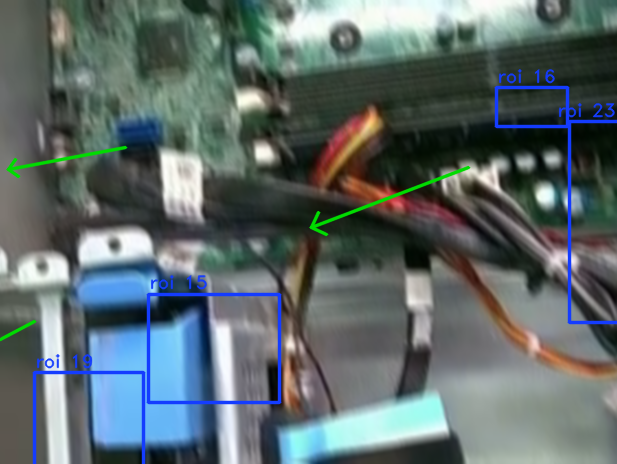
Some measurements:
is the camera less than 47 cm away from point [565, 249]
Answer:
Yes
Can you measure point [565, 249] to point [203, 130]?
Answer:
The straight-line distance between point [565, 249] and point [203, 130] is 14.8 cm.
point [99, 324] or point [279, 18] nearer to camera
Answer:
Of point [99, 324] and point [279, 18], the lower depth value goes to point [99, 324].
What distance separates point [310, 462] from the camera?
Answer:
From the lens, point [310, 462] is about 15.2 cm away.
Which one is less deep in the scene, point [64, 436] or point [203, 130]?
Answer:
Of point [64, 436] and point [203, 130], nearest the camera position is point [64, 436].
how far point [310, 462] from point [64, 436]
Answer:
Straight-line distance, point [310, 462] to point [64, 436]: 6.8 cm.
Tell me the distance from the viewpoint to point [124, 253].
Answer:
The distance between the camera and point [124, 253] comes out to 19.1 cm.
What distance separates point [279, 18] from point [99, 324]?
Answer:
The estimated distance from point [99, 324] to point [279, 18] is 18.2 cm.
